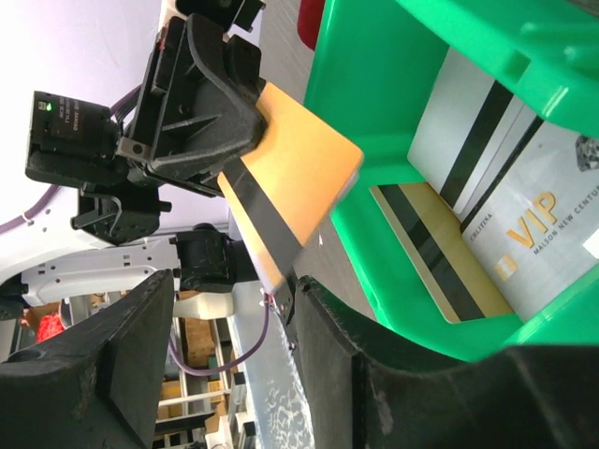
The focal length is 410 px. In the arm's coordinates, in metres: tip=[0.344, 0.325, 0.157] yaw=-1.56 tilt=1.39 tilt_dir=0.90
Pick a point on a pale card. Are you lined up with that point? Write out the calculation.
Pale card: at (547, 220)
Where the gripper would land, going straight down: (503, 256)
Error right in the image ≈ 0.018 m
Error up in the image ≈ 0.020 m
Image right, in the arm's axes = (cos(yaw), sin(yaw)) = (cos(-1.56), sin(-1.56)) = (0.011, -1.000)
Image up, in the arm's axes = (-sin(yaw), cos(yaw)) = (1.000, 0.011)
Move = error right * image right + error up * image up = 0.018 * (0.011, -1.000) + 0.020 * (1.000, 0.011) = (0.020, -0.018) m
Goal = tip + move = (0.344, 0.325) + (0.020, -0.018) = (0.364, 0.307) m
Length of the move = sqrt(0.020^2 + (-0.018)^2) = 0.027 m
Lined up (within 0.02 m)? 0.027 >= 0.02, so no
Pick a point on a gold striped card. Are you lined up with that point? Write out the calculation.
Gold striped card: at (434, 257)
Where the gripper would land, going straight down: (503, 256)
Error right in the image ≈ -0.020 m
Error up in the image ≈ -0.005 m
Image right, in the arm's axes = (cos(yaw), sin(yaw)) = (cos(-1.56), sin(-1.56)) = (0.011, -1.000)
Image up, in the arm's axes = (-sin(yaw), cos(yaw)) = (1.000, 0.011)
Move = error right * image right + error up * image up = -0.020 * (0.011, -1.000) + (-0.005) * (1.000, 0.011) = (-0.005, 0.020) m
Goal = tip + move = (0.344, 0.325) + (-0.005, 0.020) = (0.339, 0.345) m
Length of the move = sqrt((-0.005)^2 + 0.020^2) = 0.021 m
Lined up (within 0.02 m)? 0.021 >= 0.02, so no
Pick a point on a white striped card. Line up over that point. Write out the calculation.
White striped card: at (472, 132)
Where the gripper would land, going straight down: (503, 256)
Error right in the image ≈ -0.026 m
Error up in the image ≈ 0.054 m
Image right, in the arm's axes = (cos(yaw), sin(yaw)) = (cos(-1.56), sin(-1.56)) = (0.011, -1.000)
Image up, in the arm's axes = (-sin(yaw), cos(yaw)) = (1.000, 0.011)
Move = error right * image right + error up * image up = -0.026 * (0.011, -1.000) + 0.054 * (1.000, 0.011) = (0.054, 0.027) m
Goal = tip + move = (0.344, 0.325) + (0.054, 0.027) = (0.398, 0.352) m
Length of the move = sqrt(0.054^2 + 0.027^2) = 0.060 m
Already lined up (within 0.02 m)? 0.060 >= 0.02, so no
